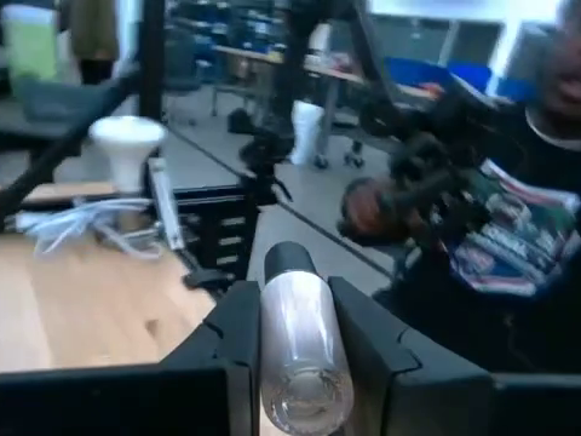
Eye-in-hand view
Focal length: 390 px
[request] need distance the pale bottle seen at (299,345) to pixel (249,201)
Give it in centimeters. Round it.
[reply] About 67 centimeters, straight-line.
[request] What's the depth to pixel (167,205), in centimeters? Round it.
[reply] Maybe 59 centimeters.
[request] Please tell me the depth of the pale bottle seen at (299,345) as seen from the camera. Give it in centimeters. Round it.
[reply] It's roughly 8 centimeters from the lens.
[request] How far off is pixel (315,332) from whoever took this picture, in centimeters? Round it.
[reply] About 8 centimeters from the camera.
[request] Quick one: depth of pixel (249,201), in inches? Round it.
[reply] It's 29 inches away.
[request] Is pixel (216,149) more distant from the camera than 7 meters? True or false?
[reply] false
